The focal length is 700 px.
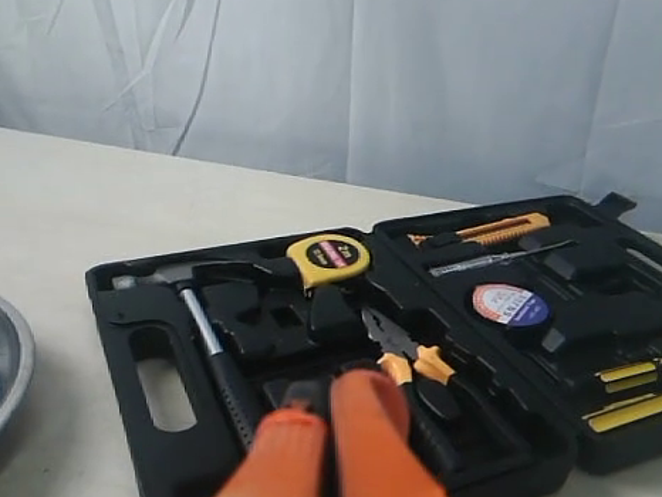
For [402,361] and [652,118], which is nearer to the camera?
[402,361]

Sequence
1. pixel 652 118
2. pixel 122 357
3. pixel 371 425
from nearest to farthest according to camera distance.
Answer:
pixel 371 425 → pixel 122 357 → pixel 652 118

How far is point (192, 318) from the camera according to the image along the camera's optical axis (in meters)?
0.446

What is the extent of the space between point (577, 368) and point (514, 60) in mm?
375

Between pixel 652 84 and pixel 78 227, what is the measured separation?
54.3cm

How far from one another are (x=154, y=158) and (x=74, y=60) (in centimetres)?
21.4

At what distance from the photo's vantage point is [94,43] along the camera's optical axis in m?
0.864

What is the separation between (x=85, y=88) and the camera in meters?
0.896

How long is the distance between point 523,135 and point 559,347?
34.6 centimetres

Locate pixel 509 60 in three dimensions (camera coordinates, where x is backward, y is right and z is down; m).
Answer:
(-0.700, 0.178, -0.188)

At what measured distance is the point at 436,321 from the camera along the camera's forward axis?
1.456 ft

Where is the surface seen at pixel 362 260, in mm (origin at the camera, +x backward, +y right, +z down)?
(-507, 23, 9)

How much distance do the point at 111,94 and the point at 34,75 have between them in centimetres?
11.5

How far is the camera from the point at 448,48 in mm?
718

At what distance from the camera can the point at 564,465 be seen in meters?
0.363

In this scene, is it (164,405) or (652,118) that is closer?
(164,405)

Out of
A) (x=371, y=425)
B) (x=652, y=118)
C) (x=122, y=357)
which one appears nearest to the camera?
(x=371, y=425)

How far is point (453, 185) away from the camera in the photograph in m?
0.779

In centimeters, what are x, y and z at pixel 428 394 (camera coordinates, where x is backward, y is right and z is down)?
(-39.4, 5.5, 8.2)

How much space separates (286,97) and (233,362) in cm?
46.4

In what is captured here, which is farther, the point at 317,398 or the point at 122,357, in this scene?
the point at 122,357

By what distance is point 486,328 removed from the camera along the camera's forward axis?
44.4 centimetres

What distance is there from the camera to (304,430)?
0.094 meters
